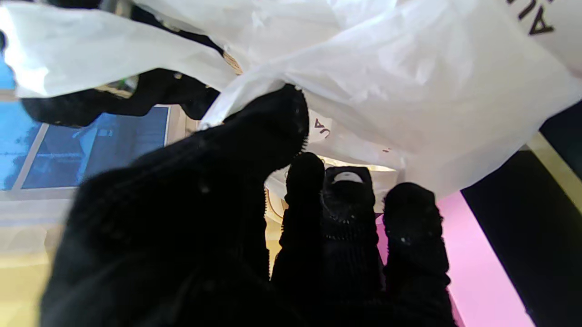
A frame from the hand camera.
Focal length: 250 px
Q: How far is point (46, 246) from me, looking through this camera? [millimeters] Tell me briefly.
A: I'd estimate 383 mm.
Q: Camera-to-point (7, 240) range? [millimeters] Tell me briefly.
A: I'd estimate 376 mm.
Q: please estimate depth for point (132, 133)
[millimeters] Tell me briefly.
A: It's about 562 mm away.
